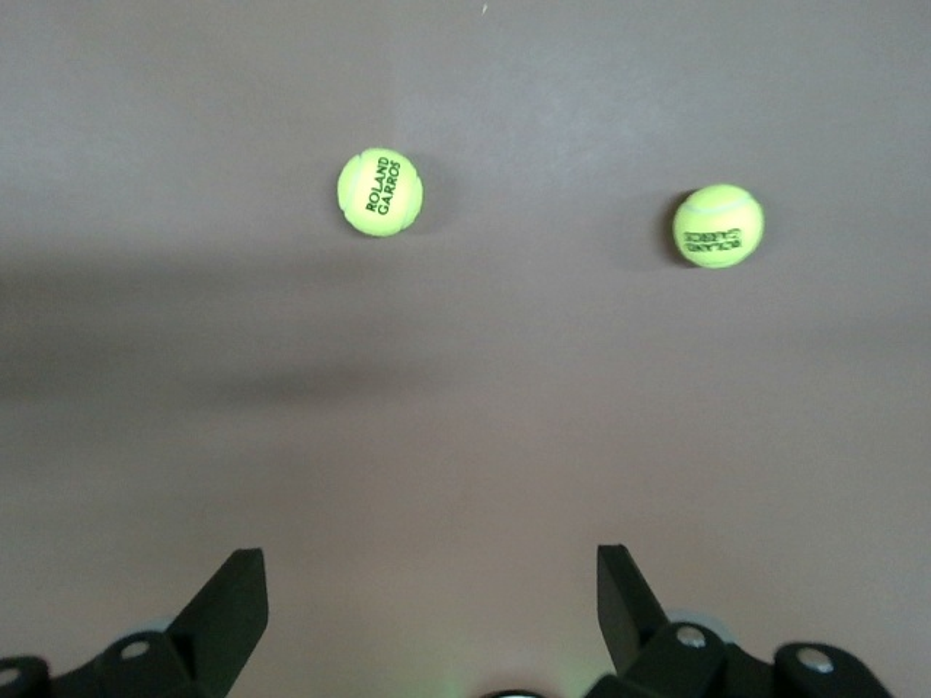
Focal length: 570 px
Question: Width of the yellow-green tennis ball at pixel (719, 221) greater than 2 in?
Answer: Yes

